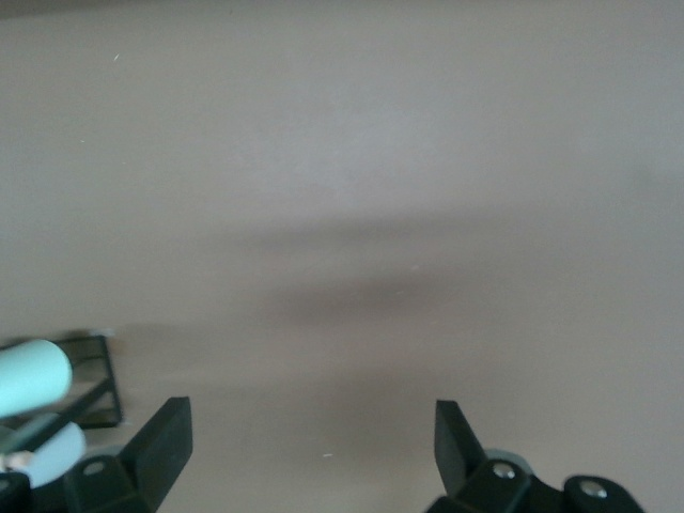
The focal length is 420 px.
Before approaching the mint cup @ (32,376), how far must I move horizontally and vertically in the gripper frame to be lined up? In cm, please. left: 32.2 cm, down: 9.9 cm
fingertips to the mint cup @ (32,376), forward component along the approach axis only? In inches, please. about 10.6 in
